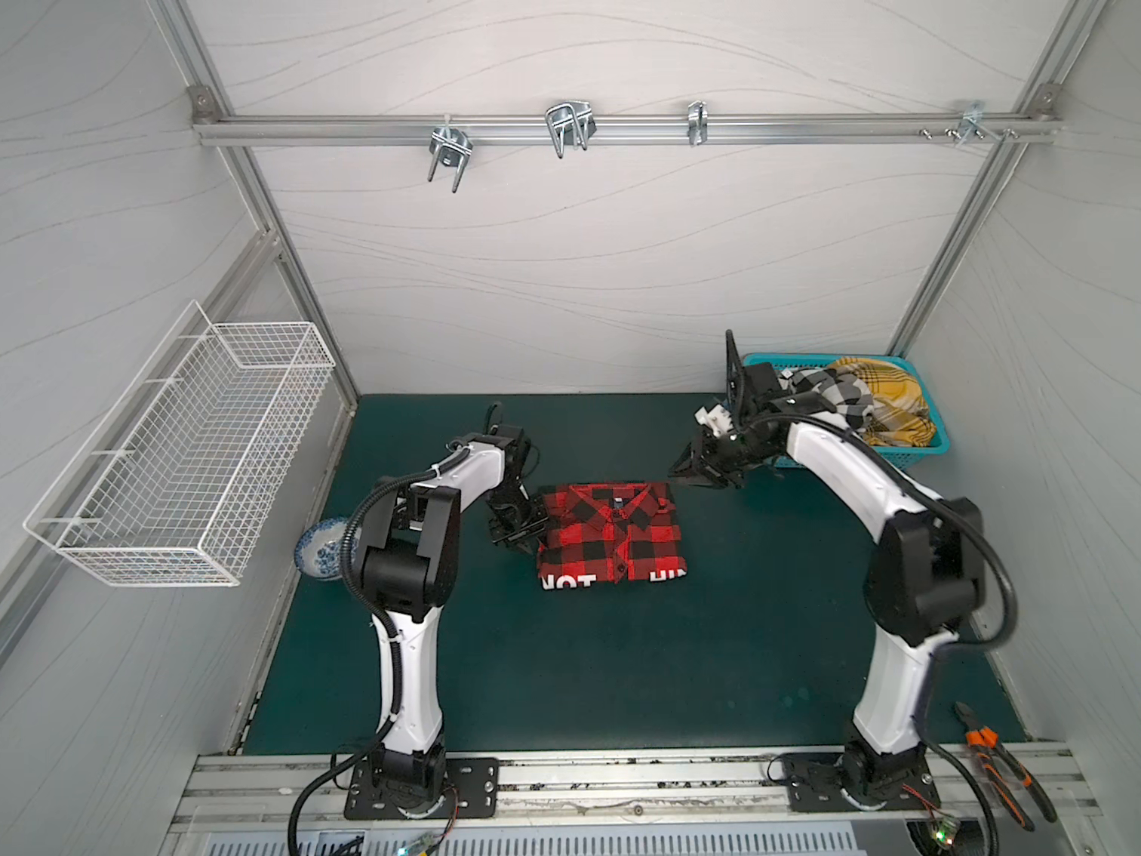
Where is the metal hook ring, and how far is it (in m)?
(698, 134), 0.805 m
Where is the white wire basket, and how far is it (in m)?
(187, 477), 0.702 m
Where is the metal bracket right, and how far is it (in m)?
(973, 123), 0.790 m
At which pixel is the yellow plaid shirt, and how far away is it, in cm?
(900, 414), 107.0 cm
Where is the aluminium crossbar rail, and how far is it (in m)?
(650, 127), 0.811 m
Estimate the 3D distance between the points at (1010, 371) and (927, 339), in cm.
25.6
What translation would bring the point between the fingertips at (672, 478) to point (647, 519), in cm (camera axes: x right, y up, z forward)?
-3.3, -7.9, 8.6
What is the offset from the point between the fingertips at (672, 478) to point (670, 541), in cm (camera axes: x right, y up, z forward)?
0.4, -11.3, 5.7
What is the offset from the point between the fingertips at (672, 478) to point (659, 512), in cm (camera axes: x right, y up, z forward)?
-0.8, -6.8, 11.1
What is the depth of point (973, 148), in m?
0.887
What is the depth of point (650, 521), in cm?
99.6
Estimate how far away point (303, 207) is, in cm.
94.1
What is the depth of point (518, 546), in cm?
91.4
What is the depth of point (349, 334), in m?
1.161
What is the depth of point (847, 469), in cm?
59.6
